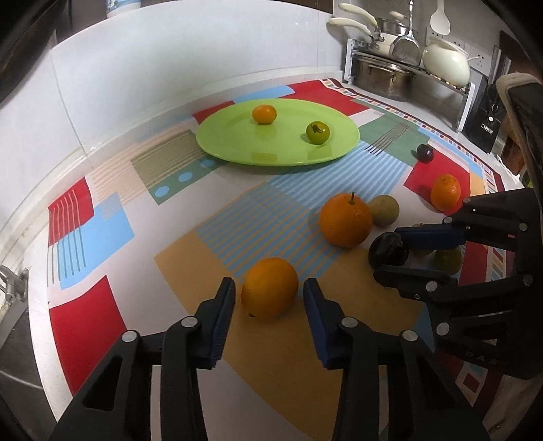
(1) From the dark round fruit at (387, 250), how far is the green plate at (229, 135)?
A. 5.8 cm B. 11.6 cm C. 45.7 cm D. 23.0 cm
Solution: D.
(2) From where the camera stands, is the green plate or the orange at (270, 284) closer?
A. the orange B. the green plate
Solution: A.
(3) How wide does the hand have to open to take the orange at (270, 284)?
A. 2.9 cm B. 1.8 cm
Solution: A.
